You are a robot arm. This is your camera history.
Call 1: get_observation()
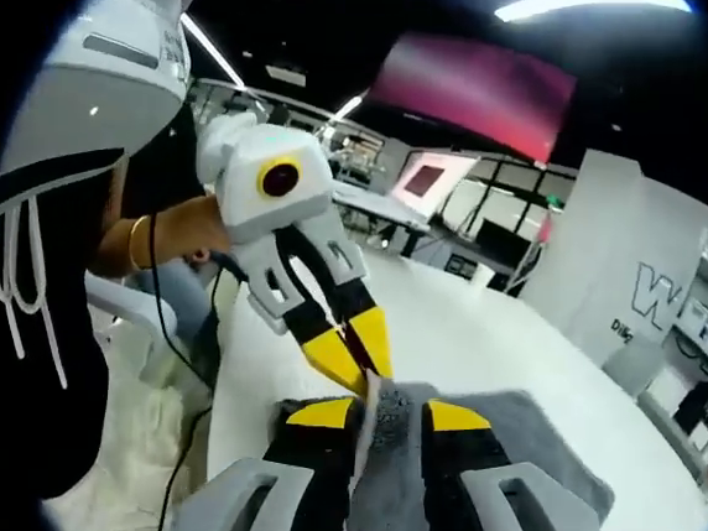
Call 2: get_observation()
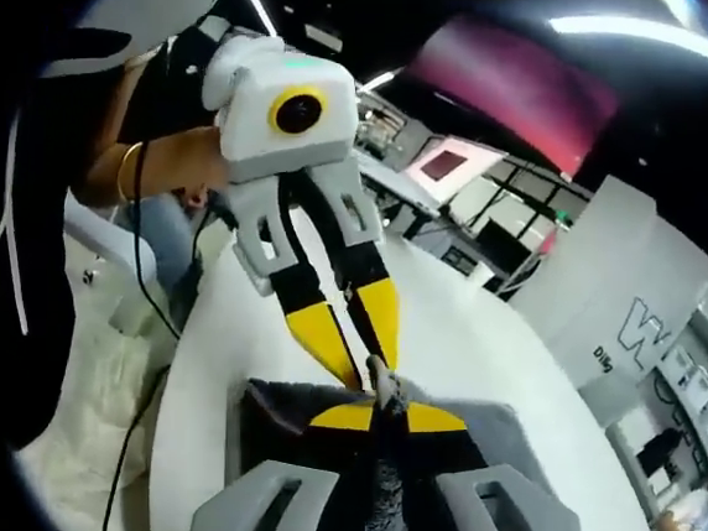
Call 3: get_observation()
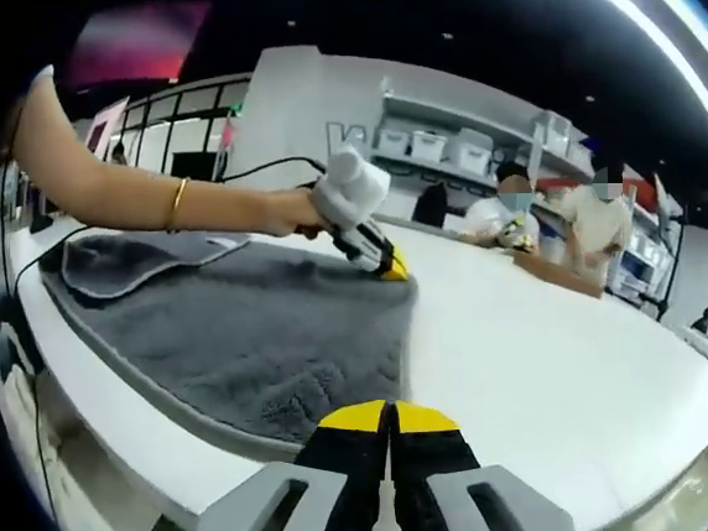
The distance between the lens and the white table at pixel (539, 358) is 21.8 cm.
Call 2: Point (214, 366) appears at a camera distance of 15.8 cm.
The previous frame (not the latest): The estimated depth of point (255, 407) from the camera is 14.2 cm.
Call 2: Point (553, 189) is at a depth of 291.4 cm.
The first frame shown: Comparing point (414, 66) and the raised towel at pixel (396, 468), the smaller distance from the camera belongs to the raised towel at pixel (396, 468).
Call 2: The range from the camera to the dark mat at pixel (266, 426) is 13.5 cm.
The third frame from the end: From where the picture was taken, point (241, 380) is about 19.5 cm away.
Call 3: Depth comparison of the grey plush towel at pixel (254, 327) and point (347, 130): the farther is point (347, 130).
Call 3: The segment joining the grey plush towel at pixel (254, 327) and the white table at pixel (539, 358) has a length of 28.2 cm.
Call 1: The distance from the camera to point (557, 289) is 206.8 cm.
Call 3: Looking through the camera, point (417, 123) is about 242.4 cm away.
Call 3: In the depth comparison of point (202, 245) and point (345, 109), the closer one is point (202, 245).
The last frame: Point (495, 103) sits 233.4 cm from the camera.
